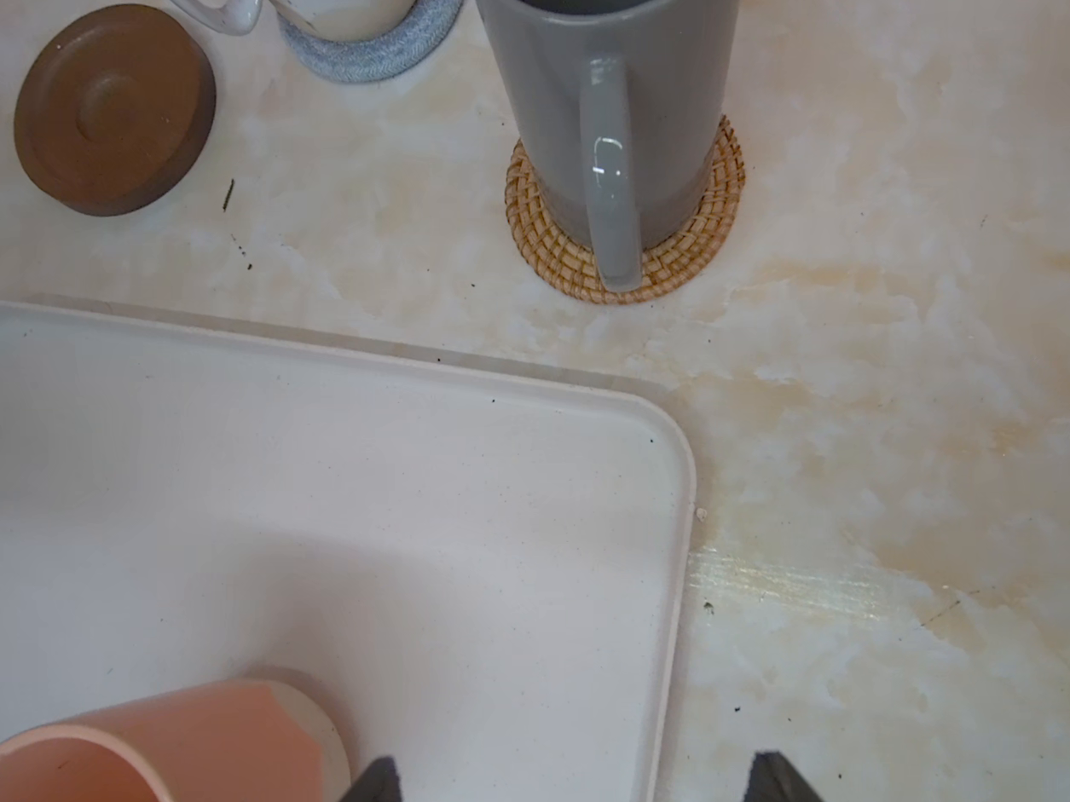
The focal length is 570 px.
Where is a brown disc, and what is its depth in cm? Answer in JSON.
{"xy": [114, 109], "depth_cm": 30.4}
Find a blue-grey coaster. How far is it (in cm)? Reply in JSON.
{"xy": [375, 60], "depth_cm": 28.9}
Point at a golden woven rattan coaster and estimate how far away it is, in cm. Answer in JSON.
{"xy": [563, 262], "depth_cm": 26.0}
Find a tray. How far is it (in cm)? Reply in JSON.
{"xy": [176, 507], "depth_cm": 26.8}
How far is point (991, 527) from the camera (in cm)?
22.3
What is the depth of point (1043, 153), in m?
0.242
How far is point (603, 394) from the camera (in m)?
0.241
